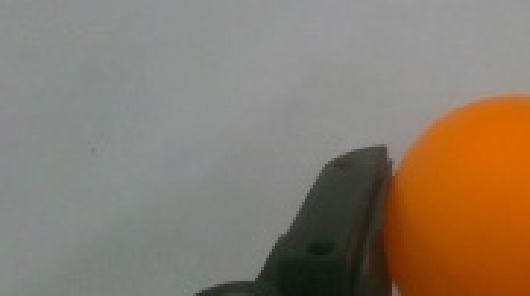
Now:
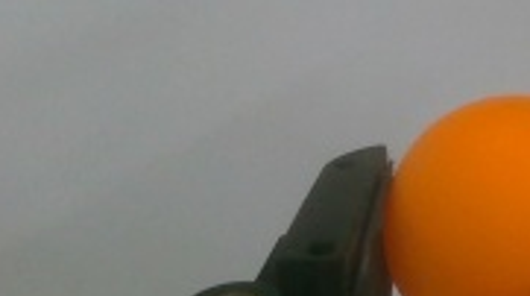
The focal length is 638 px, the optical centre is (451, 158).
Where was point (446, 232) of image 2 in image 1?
moved
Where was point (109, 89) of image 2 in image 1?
out of view
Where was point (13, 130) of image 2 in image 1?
out of view
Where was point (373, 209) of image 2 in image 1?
on the gripper
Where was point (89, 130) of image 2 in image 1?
out of view
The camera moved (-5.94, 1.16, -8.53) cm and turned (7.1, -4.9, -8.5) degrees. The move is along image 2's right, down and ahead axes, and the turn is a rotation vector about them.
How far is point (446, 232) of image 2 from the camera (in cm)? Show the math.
In image 1: it moved, so can't triangulate
Depth by eye: about 8.0 cm
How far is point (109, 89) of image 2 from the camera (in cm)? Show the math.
In image 1: out of view, so can't triangulate
Depth by eye: about 20.3 cm
